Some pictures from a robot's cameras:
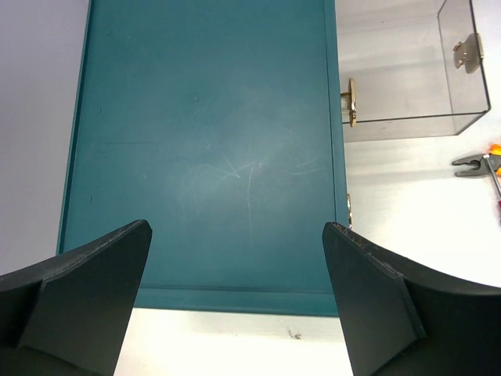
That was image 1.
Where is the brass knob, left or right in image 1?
Right

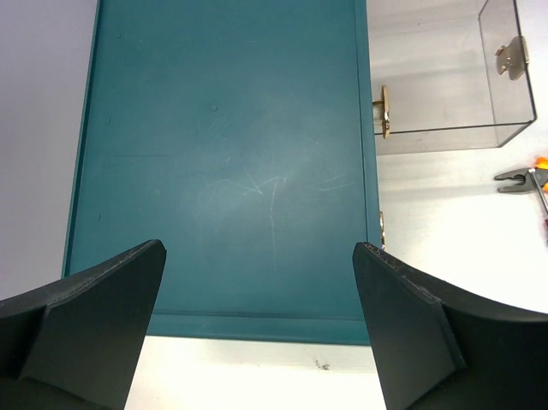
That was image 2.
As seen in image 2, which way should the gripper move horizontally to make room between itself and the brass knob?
Left

